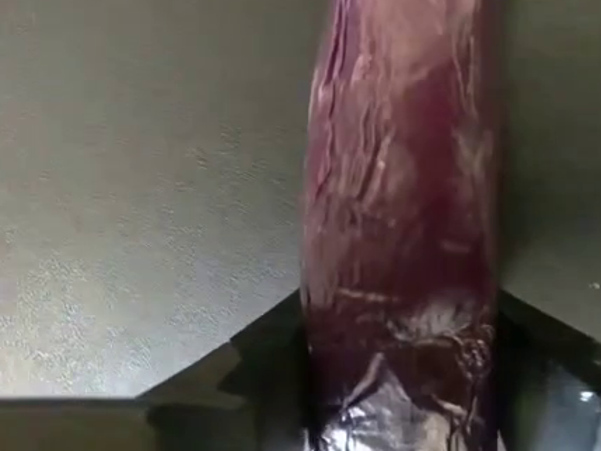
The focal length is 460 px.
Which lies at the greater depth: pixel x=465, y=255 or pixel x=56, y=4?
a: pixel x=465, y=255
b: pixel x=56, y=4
b
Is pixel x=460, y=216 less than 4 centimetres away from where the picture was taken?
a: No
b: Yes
a
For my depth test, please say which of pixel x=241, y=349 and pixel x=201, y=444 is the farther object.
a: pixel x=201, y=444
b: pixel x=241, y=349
b
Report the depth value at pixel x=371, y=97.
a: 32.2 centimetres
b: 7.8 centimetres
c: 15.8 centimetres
b
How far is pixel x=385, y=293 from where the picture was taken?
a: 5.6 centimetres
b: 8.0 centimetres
b
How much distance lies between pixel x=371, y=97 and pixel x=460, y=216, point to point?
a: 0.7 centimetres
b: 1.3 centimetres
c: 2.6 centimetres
c
